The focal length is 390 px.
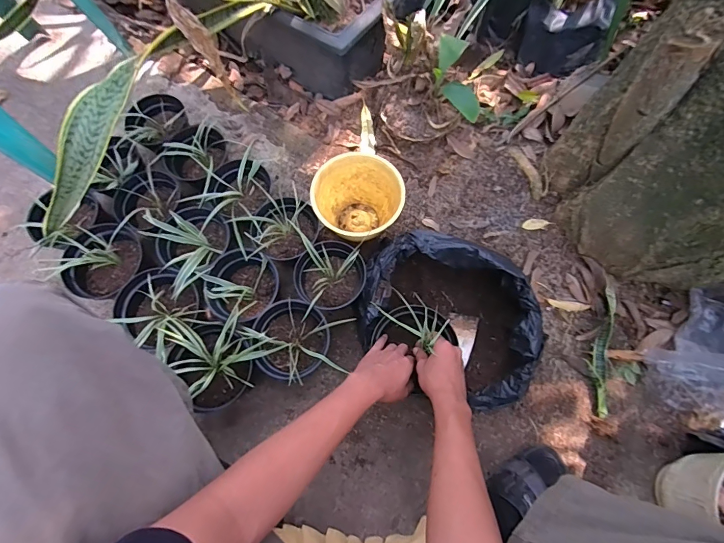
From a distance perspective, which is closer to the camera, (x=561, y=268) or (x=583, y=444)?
(x=583, y=444)

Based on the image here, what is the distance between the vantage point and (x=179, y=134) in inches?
32.01

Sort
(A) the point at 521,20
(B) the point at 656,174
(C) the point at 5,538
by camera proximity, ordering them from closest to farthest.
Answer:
1. (C) the point at 5,538
2. (B) the point at 656,174
3. (A) the point at 521,20

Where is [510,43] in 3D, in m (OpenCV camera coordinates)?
(0.367, -0.562, 0.954)

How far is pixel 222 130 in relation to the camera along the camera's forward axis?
0.929m

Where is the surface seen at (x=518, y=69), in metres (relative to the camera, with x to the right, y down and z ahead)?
(0.370, -0.479, 0.914)

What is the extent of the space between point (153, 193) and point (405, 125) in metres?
0.548

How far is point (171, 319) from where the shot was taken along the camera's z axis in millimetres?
675

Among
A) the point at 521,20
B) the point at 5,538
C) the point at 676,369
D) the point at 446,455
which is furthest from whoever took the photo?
the point at 521,20

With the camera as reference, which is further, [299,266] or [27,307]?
[299,266]

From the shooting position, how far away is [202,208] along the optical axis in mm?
736

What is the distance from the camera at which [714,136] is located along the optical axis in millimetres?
490

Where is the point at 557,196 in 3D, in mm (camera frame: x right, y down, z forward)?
(409, -157, 810)

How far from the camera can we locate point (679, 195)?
0.568m

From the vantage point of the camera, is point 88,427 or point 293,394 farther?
point 293,394

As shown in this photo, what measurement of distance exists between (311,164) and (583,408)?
29.33 inches

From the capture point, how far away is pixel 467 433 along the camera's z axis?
48.0 cm

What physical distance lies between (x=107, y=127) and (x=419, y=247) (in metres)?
0.528

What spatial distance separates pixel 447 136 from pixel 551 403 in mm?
613

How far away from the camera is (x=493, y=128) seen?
88.9 cm

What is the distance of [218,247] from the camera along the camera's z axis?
77.5cm

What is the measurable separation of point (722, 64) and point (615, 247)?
0.324 m

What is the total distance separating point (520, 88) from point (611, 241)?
422 mm
